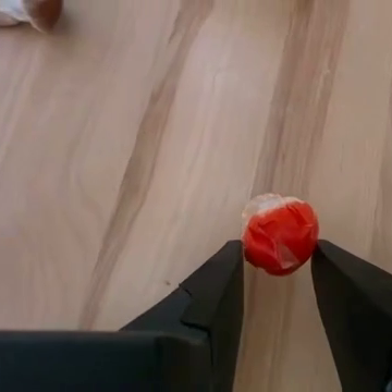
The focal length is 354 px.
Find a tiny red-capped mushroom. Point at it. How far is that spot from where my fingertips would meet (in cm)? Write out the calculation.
Where the fingertips would meet: pixel (276, 261), depth ≈ 11.0 cm
Tiny red-capped mushroom: pixel (279, 233), depth ≈ 9.6 cm
Forward = object depth - fingertip depth = 9.6 - 11.0 = -1.4 cm
Right of the fingertips ≈ 0.0 cm
Down from the fingertips ≈ -1.0 cm
Distance = sqrt(forward^2 + right^2 + down^2) = sqrt((-1.4)^2 + 0.0^2 + (-1.0)^2) = 1.7 cm
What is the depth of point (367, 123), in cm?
13.9
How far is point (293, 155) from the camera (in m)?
0.135
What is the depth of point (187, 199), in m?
0.129
